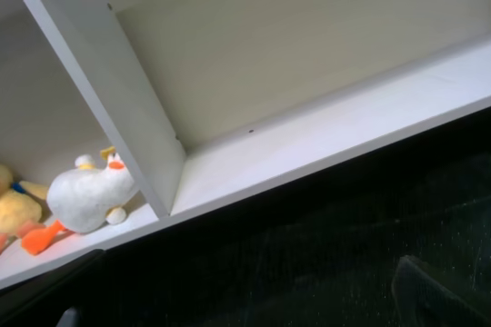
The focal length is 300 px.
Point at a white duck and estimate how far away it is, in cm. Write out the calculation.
Pixel: (91, 196)
Edge pixels: (63, 173), (85, 232)
Size in the image = sqrt((85 - 63)**2 + (232 - 173)**2) = 63 px
Real size ~ 7.5 cm
Distance from the camera = focal length * real size / size in the image = 300 * 7.5 / 63 = 35.7 cm
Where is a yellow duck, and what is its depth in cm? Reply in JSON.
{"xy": [1, 213], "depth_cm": 40.3}
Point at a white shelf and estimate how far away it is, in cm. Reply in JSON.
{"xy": [345, 118], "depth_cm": 37.1}
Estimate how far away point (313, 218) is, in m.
0.375
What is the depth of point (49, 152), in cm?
45.0
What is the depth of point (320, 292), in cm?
28.0
